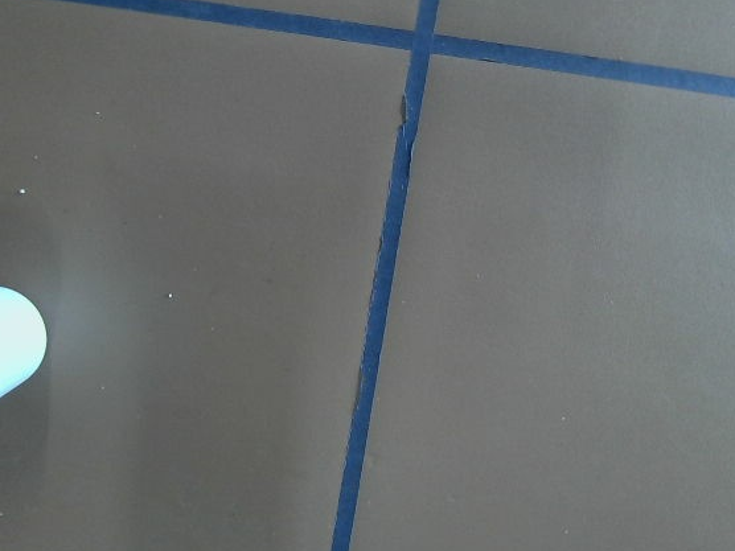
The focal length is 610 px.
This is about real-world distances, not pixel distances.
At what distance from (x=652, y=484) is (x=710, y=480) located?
1.25 inches

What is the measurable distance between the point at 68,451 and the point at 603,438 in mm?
301

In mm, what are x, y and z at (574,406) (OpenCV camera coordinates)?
(113, 72, 336)

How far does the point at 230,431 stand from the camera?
0.342 metres

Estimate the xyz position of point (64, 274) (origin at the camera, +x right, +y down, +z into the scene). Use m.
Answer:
(-0.169, -0.001, 0.339)

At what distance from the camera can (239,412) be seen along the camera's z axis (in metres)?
0.341

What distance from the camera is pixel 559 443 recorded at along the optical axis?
0.337 meters

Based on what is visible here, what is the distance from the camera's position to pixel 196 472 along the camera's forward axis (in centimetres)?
34.4

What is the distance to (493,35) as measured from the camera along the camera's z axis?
325mm

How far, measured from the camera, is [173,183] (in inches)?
13.16

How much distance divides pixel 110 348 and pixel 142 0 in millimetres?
191

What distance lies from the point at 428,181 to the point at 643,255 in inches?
4.78

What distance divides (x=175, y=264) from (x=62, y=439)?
12.0cm

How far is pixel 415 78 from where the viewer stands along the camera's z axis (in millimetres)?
327

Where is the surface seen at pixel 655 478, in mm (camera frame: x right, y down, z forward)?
(158, 112, 337)

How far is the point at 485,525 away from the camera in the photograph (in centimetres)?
34.1

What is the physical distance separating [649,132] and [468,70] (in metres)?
0.101

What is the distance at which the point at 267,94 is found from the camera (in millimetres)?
330

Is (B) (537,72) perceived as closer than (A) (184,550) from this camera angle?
Yes
